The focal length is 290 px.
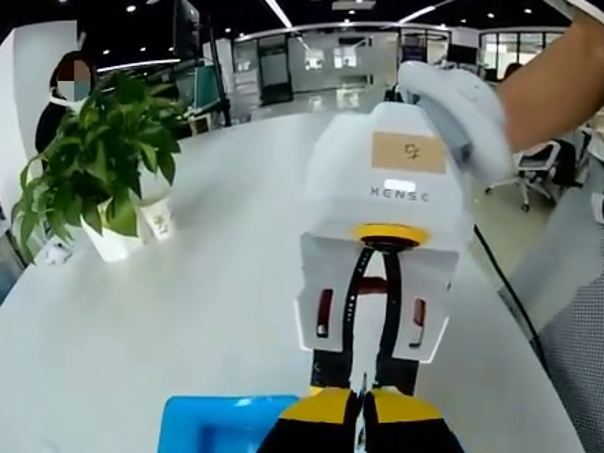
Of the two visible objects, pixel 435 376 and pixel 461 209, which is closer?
pixel 461 209

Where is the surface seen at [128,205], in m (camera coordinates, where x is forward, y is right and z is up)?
(0.417, -0.289, 0.042)

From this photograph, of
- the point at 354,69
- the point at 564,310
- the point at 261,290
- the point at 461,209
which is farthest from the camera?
the point at 354,69

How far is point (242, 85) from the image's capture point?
523.4 centimetres

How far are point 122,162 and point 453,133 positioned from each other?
0.502 metres

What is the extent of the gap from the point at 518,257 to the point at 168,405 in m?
1.756

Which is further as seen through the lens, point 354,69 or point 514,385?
point 354,69

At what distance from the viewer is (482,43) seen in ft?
14.101

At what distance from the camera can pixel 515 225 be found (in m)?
1.580

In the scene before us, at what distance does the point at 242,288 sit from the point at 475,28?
22.024 feet

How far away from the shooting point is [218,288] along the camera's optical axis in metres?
0.386

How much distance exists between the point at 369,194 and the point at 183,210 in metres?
0.632

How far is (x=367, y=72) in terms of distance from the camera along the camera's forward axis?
16.340 ft

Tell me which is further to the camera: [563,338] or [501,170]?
[563,338]

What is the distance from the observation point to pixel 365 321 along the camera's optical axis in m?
0.297

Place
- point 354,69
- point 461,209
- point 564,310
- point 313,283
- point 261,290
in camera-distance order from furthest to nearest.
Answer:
1. point 354,69
2. point 261,290
3. point 564,310
4. point 313,283
5. point 461,209

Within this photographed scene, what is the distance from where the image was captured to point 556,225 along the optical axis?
223 millimetres

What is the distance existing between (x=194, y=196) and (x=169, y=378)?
0.509 meters

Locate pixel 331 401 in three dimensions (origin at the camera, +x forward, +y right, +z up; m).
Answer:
(0.094, 0.009, -0.065)

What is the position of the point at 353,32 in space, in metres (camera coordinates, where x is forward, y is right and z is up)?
(4.676, 0.780, 3.813)

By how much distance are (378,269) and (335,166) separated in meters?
0.292

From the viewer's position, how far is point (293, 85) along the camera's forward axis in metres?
5.288

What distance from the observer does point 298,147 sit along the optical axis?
926 mm
